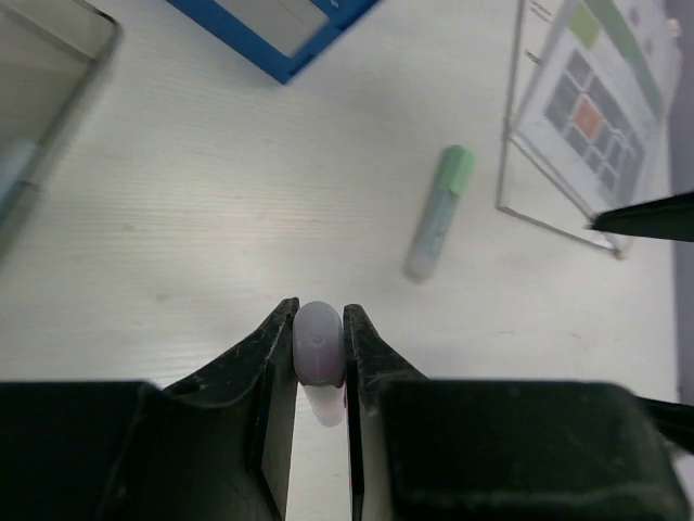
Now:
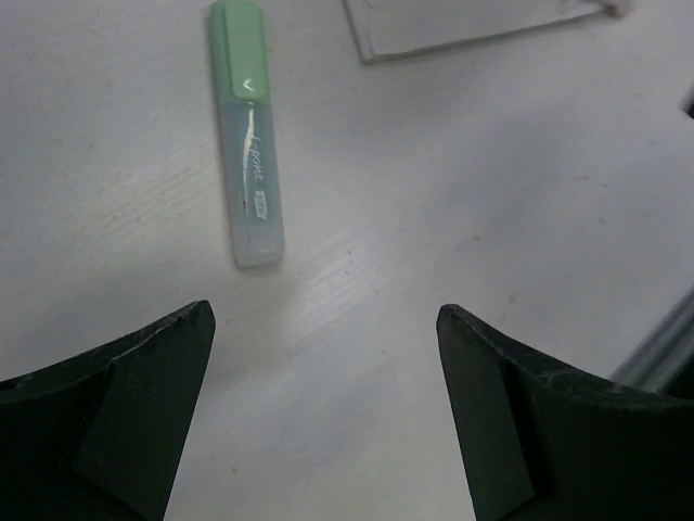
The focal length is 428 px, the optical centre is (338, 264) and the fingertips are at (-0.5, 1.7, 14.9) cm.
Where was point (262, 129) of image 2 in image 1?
[452, 210]
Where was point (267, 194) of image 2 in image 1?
[440, 241]
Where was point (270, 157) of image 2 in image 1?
[449, 224]
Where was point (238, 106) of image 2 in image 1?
[444, 193]
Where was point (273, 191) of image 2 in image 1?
[443, 241]
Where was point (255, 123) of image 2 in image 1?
[451, 205]
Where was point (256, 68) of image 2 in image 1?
[462, 182]
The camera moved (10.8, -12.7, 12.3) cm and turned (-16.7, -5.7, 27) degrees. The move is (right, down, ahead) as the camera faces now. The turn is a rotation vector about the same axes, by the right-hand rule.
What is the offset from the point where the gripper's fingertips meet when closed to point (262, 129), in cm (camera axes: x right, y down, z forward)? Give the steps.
Same point in image 1: (452, 210)
Lens distortion: small
Corrected for the turn = (452, 210) rotated by (16.7, 5.7, -27) degrees = (438, 10)
Parallax in x = 438 − 262 = 176 px
Pixels from centre = 438 − 338 = 100 px
Depth = (focal length × move right − pixels from centre × move ahead) ÷ parallax = (428 × 10.8 − 100 × 12.3) ÷ 176 = (4622.4 − 1230) ÷ 176 = 3392.4 ÷ 176 = 19.3 cm
Right of the camera = (x − centre x) × depth ÷ focal length = (262 − 338) × 19.3 ÷ 428 = -3.4 cm
Down from the camera = (y − centre y) × depth ÷ focal length = (129 − 264) × 19.3 ÷ 428 = -6.1 cm
From the fingertips = (right, down, depth) − fingertips = (-3.4, -6.1, 19.3) − (-0.5, 1.7, 14.9) = (-2.9, -7.8, 4.4) cm
Between the fingers? no
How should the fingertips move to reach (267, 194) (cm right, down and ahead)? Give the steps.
Same point in image 1: (440, 241)
Lens distortion: small
Corrected for the turn = (440, 241) rotated by (16.7, 5.7, -27) degrees = (440, 51)
Parallax in x = 440 − 267 = 173 px
Pixels from centre = 440 − 338 = 102 px
Depth = (focal length × move right − pixels from centre × move ahead) ÷ parallax = (428 × 10.8 − 102 × 12.3) ÷ 173 = (4622.4 − 1254.6) ÷ 173 = 3367.8 ÷ 173 = 19.5 cm
Right of the camera = (x − centre x) × depth ÷ focal length = (267 − 338) × 19.5 ÷ 428 = -3.2 cm
Down from the camera = (y − centre y) × depth ÷ focal length = (194 − 264) × 19.5 ÷ 428 = -3.2 cm
From the fingertips = (right, down, depth) − fingertips = (-3.2, -3.2, 19.5) − (-0.5, 1.7, 14.9) = (-2.7, -4.9, 4.6) cm
Between the fingers? no
